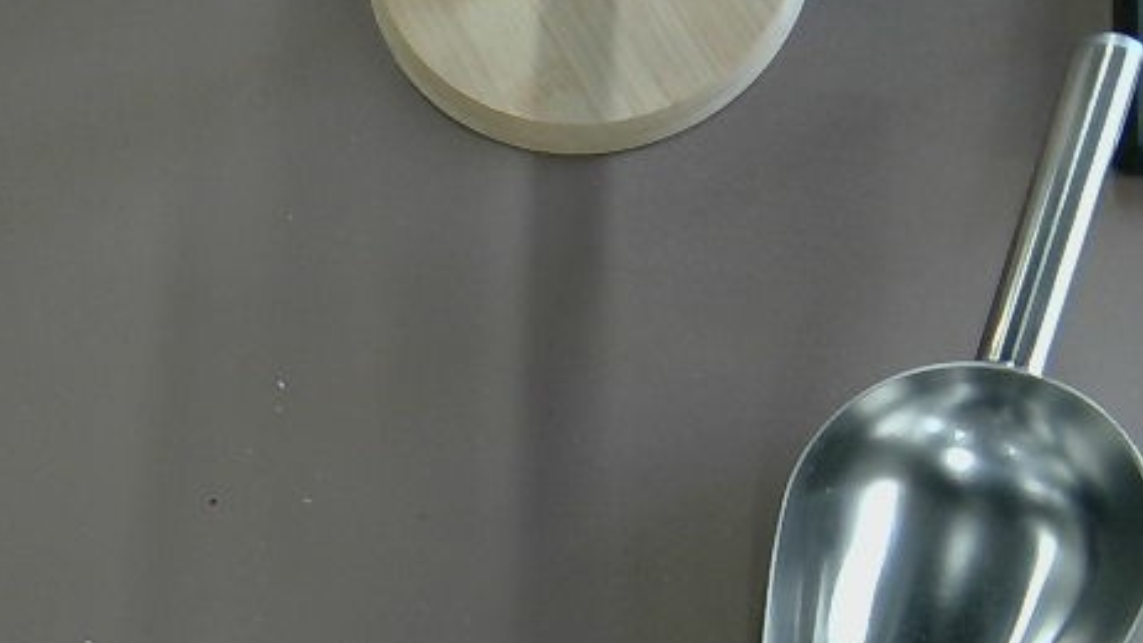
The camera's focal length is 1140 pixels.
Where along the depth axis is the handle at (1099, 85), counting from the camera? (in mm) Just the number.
304
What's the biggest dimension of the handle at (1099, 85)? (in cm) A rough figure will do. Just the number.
9
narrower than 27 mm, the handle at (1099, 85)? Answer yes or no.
yes
